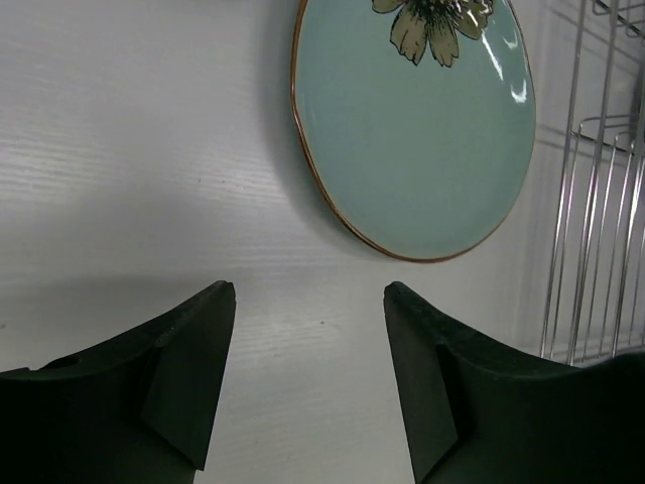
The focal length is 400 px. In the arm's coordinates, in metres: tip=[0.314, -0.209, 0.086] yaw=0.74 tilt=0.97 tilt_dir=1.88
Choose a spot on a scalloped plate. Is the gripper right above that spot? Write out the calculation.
Scalloped plate: pixel (413, 101)
Spot straight below the gripper: (247, 274)
Error right in the image ≈ 0.113 m
Error up in the image ≈ 0.107 m
Image right, in the arm's axes = (cos(yaw), sin(yaw)) = (cos(0.74), sin(0.74)) = (0.738, 0.674)
Image up, in the arm's axes = (-sin(yaw), cos(yaw)) = (-0.674, 0.738)
Move = error right × image right + error up × image up = 0.113 × (0.738, 0.674) + 0.107 × (-0.674, 0.738) = (0.011, 0.155) m
Target = tip + move = (0.314, -0.209) + (0.011, 0.155) = (0.325, -0.054) m
Length of the move = √(0.011² + 0.155²) = 0.155 m
Lined up (within 0.02 m)? 0.155 ≥ 0.02, so no
